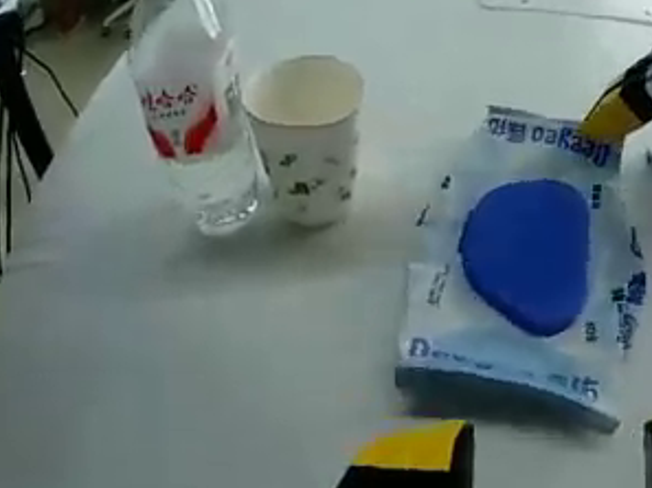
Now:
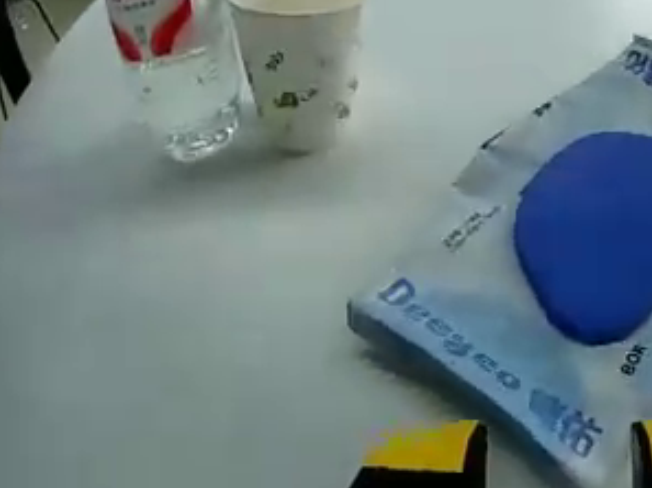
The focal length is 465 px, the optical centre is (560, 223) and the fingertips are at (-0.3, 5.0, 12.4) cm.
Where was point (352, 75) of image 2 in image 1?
[352, 166]
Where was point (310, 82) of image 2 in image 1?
[318, 174]
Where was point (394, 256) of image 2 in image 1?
[396, 310]
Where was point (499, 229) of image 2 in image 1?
[457, 279]
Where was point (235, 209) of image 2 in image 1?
[262, 276]
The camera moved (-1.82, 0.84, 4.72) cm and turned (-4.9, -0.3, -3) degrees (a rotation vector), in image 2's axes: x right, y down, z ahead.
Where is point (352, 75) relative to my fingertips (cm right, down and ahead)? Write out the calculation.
Match in image 1: (352, 166)
Lens distortion: too large to triangulate
Depth: about 18.5 cm
Right of the camera: about -9.3 cm
Down from the camera: about -6.6 cm
Offset = (right, down, depth) - fingertips = (-9.3, -6.6, 18.5) - (-0.3, 5.0, 12.4) = (-9.0, -11.6, 6.1) cm
Would the fingertips close on that exact spot? no
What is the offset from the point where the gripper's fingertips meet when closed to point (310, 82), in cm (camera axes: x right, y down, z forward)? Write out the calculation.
Match in image 1: (318, 174)
Lens distortion: too large to triangulate
Depth: about 16.6 cm
Right of the camera: about -10.3 cm
Down from the camera: about -5.8 cm
Offset = (right, down, depth) - fingertips = (-10.3, -5.8, 16.6) - (-0.3, 5.0, 12.4) = (-10.0, -10.8, 4.2) cm
Would the fingertips close on that exact spot? no
